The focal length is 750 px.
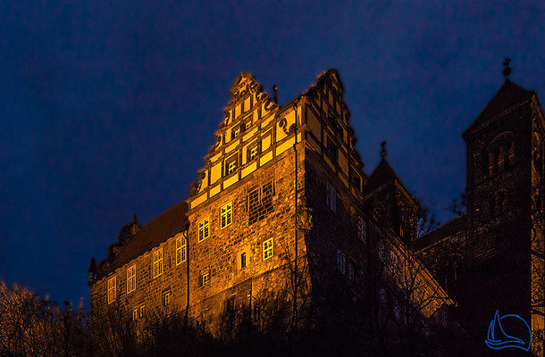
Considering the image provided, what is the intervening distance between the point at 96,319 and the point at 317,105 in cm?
1366

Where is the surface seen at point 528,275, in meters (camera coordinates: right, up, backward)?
(16.52, -6.26, -48.34)

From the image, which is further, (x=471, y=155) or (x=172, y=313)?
(x=471, y=155)

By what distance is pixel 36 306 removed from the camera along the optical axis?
1204 inches

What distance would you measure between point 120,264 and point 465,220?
32630mm

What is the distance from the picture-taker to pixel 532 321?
4866 cm

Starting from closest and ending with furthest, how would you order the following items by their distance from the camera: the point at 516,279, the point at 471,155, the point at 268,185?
1. the point at 268,185
2. the point at 516,279
3. the point at 471,155

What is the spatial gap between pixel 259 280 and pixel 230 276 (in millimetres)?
2142

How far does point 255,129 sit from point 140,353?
1232 cm

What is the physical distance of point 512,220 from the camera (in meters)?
58.2

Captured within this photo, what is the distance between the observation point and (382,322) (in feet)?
109

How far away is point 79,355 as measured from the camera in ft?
93.8

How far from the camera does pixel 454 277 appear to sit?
56.7m

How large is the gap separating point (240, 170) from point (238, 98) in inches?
177

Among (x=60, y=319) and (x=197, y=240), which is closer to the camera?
(x=60, y=319)

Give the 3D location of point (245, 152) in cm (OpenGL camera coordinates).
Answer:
(-128, 124, -3522)

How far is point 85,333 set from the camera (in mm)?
31703

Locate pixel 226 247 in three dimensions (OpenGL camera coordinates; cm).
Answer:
(-208, -314, -3394)

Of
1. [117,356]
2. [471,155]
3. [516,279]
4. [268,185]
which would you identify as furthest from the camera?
[471,155]

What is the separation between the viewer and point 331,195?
33.2 metres

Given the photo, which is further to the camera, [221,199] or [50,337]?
[221,199]

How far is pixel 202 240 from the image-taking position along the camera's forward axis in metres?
35.8

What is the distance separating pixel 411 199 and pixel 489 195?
6650 mm
